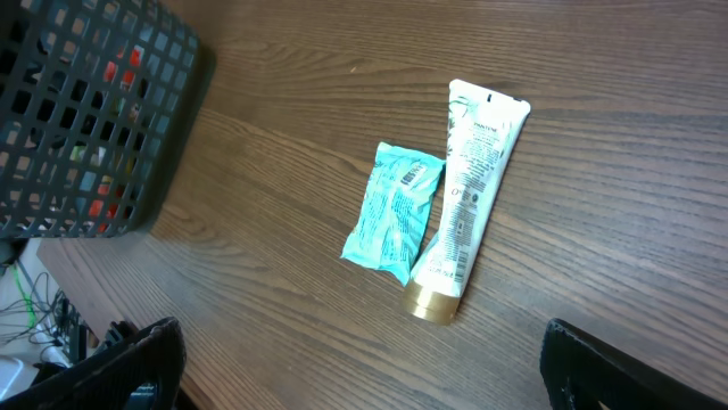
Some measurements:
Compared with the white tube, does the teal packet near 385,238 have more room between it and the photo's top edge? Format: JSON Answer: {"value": "yes"}
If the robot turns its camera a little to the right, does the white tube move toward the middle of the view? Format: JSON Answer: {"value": "yes"}
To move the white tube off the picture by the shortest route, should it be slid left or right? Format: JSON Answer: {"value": "right"}
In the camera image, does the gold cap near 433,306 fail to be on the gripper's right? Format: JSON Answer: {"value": "no"}
